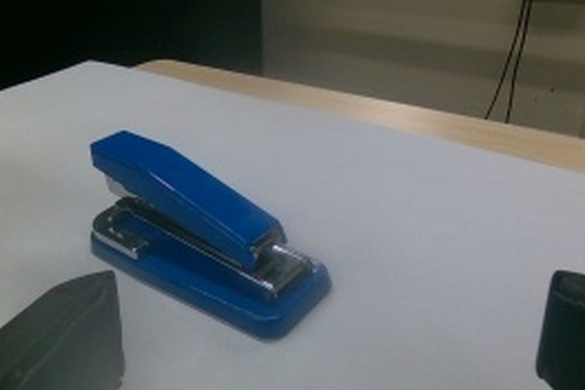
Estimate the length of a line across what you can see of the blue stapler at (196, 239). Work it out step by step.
True size ≈ 5.7 cm
Opposite edges: (166, 291), (227, 188)
Size in pixels = √((227 - 166)² + (291 - 188)²) = 120 px
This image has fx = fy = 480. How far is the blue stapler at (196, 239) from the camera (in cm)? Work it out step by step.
Depth = focal length · true size / size in pixels = 480 · 5.7 / 120 = 22.8 cm
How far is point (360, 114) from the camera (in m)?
0.45
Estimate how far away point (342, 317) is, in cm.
21.3
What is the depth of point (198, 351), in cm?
20.4
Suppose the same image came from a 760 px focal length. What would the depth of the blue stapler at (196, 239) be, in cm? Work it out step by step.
Depth = focal length · true size / size in pixels = 760 · 5.7 / 120 = 36.1 cm
